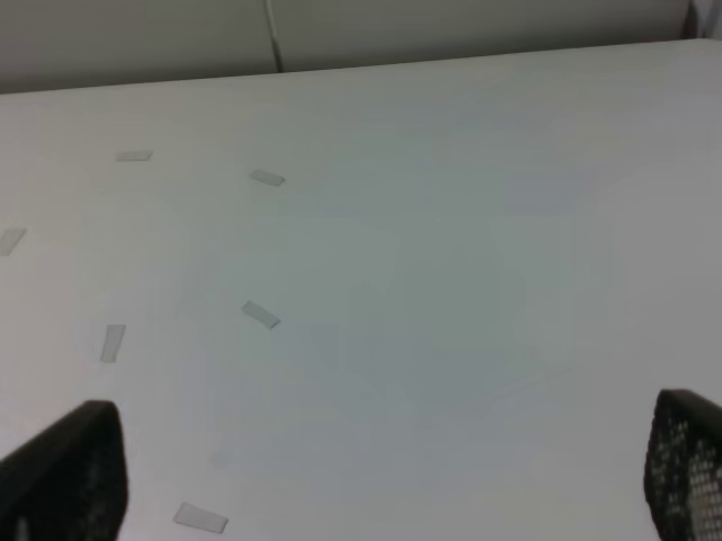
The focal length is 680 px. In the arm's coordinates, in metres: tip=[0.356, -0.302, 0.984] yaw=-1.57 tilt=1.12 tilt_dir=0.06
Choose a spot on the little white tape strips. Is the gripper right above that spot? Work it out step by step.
Little white tape strips: pixel (261, 315)
Spot straight below the gripper: below the picture
Error right in the picture ≈ -0.093 m
Error up in the picture ≈ 0.217 m
Picture right, in the arm's axes = (cos(yaw), sin(yaw)) = (cos(-1.57), sin(-1.57)) = (0.001, -1.000)
Picture up, in the arm's axes = (-sin(yaw), cos(yaw)) = (1.000, 0.001)
Move = error right × picture right + error up × picture up = -0.093 × (0.001, -1.000) + 0.217 × (1.000, 0.001) = (0.217, 0.093) m
Goal = tip + move = (0.356, -0.302) + (0.217, 0.093) = (0.573, -0.209) m
Length of the move = √(0.217² + 0.093²) = 0.236 m
Lined up (within 0.02 m)? 0.236 ≥ 0.02, so no
